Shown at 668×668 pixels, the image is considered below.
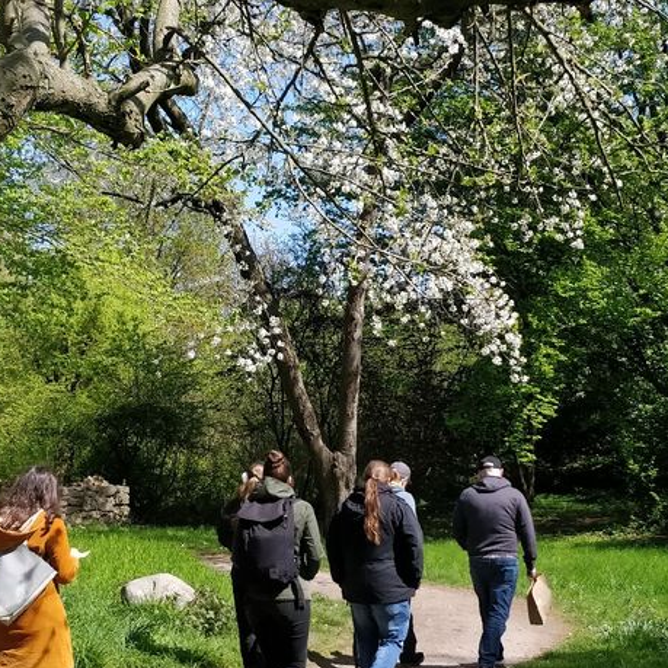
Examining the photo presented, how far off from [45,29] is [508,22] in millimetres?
2837

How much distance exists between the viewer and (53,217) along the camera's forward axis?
703 inches

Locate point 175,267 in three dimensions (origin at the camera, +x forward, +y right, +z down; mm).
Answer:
(33473, -5395, -2272)

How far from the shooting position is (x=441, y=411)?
25.6m

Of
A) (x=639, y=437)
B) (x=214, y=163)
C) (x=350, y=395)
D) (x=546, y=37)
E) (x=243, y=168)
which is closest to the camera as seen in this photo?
(x=546, y=37)

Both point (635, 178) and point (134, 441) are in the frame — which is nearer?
point (635, 178)

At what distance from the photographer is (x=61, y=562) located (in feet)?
19.4

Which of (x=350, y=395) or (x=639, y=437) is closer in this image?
(x=350, y=395)

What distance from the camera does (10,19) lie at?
7297 millimetres

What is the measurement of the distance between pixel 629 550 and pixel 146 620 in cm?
1120

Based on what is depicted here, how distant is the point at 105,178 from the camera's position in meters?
17.5

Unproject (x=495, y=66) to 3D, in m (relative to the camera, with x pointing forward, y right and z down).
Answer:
(5.19, 0.84, -1.39)

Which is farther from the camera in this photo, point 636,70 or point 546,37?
point 636,70

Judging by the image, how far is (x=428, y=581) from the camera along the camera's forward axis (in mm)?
15682

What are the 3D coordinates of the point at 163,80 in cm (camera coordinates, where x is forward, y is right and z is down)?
(624, -108, -160)

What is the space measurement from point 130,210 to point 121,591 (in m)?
15.5

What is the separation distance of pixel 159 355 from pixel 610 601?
48.5ft

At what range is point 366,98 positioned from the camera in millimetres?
5189

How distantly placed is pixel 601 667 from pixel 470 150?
14.2 ft

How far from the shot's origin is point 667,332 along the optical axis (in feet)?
74.2

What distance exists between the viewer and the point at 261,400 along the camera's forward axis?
27.0 m

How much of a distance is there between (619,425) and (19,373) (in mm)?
14376

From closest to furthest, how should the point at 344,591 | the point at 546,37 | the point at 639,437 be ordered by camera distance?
the point at 546,37
the point at 344,591
the point at 639,437
